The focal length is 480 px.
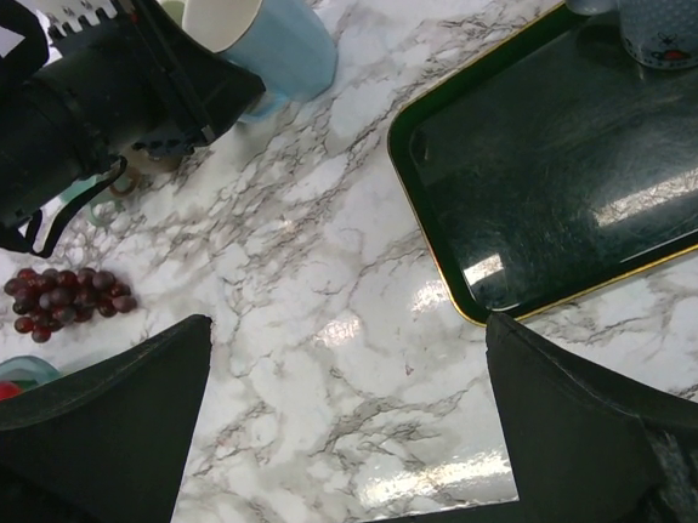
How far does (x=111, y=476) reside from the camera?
92 millimetres

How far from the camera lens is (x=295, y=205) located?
0.443m

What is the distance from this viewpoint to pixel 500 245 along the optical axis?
34.2 centimetres

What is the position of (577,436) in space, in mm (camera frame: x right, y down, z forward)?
(41, 31, 83)

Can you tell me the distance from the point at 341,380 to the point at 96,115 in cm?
26.7

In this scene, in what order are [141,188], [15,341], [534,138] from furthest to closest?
[15,341]
[141,188]
[534,138]

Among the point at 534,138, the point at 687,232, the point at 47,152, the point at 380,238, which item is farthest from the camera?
the point at 380,238

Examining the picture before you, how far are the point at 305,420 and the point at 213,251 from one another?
0.194m

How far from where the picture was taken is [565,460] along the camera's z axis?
0.290 feet

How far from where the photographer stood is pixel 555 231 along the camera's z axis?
0.323 meters

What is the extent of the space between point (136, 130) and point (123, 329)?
345 millimetres

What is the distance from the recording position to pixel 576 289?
0.307 meters

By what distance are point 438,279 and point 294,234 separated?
0.479 ft

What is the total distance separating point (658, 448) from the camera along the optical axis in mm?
59

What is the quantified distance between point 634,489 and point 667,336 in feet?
0.904

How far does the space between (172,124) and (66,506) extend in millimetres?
253

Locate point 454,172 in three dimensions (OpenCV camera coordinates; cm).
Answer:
(8.1, -6.8, 36.3)

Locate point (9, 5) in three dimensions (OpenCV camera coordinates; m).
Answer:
(-0.153, -0.116, 0.220)

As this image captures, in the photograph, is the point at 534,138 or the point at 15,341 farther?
the point at 15,341

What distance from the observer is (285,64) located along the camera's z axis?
369mm

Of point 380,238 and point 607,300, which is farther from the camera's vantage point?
point 380,238

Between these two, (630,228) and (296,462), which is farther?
(296,462)

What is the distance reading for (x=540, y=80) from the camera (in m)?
0.334
